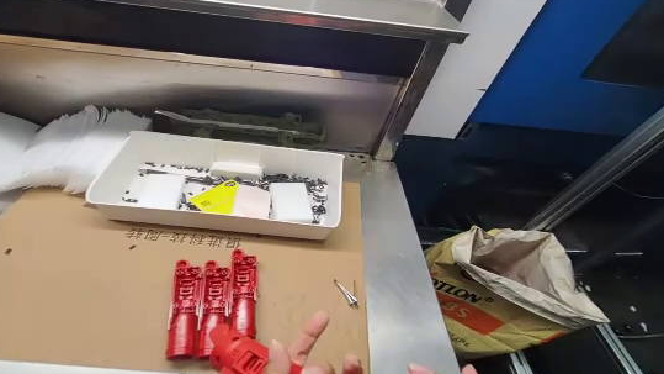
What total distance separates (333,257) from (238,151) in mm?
293

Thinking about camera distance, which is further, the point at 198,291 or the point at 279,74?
the point at 279,74

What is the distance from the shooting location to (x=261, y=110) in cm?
74.8

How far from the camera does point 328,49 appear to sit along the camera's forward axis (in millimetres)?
970

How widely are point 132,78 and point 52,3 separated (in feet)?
1.880

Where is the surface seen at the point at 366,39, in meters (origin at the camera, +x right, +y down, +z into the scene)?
(0.081, -0.461, 0.915)

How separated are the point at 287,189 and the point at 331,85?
0.884 feet

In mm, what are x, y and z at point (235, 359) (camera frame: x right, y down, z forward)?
(-70, 162, 303)

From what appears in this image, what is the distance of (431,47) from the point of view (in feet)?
2.007

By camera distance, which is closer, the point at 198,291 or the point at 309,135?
the point at 198,291

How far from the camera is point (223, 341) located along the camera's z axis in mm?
321

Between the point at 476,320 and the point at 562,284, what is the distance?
0.806 feet

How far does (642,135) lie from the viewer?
0.748 metres

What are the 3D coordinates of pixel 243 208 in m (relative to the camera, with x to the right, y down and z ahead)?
(-0.147, 0.044, 0.662)

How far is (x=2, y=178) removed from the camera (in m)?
0.643

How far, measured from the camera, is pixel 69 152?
66.0 centimetres

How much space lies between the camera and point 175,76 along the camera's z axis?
70.1 cm

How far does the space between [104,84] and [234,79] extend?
24.1cm

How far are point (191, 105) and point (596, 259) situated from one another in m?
1.493

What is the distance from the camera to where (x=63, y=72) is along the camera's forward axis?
69.0 cm
